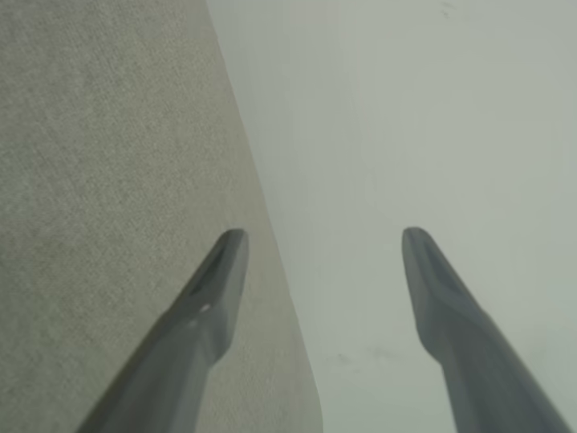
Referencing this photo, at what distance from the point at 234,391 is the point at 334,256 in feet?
1.593

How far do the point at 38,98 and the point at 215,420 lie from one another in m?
0.229

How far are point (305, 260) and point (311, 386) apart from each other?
277 mm

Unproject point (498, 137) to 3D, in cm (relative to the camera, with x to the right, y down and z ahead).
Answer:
(33.5, -12.7, 59.0)

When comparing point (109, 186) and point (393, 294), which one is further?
point (393, 294)

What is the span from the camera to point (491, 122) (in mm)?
579

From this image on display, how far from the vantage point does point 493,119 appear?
1.887ft

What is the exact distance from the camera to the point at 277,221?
75.1 cm

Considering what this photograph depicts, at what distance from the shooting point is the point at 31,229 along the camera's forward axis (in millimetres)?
163

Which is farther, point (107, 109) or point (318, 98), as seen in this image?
point (318, 98)

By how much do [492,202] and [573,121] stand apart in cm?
18.0

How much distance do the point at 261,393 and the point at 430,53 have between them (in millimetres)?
490

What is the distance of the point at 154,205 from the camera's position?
0.781 ft

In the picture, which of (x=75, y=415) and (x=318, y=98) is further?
(x=318, y=98)

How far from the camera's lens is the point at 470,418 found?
6.2cm

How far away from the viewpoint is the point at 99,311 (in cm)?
19.4

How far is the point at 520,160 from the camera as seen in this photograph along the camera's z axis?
605 mm

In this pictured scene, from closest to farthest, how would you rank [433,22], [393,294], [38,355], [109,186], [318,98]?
[38,355], [109,186], [433,22], [318,98], [393,294]

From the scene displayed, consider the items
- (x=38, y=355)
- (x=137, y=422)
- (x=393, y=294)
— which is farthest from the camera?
(x=393, y=294)

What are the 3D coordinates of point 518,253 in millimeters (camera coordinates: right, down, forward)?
(443, 72, 711)

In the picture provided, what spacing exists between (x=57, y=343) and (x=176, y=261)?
0.092 meters

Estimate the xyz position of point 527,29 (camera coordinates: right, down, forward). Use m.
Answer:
(0.329, -0.260, 0.497)

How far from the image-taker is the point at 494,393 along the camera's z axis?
0.194 feet
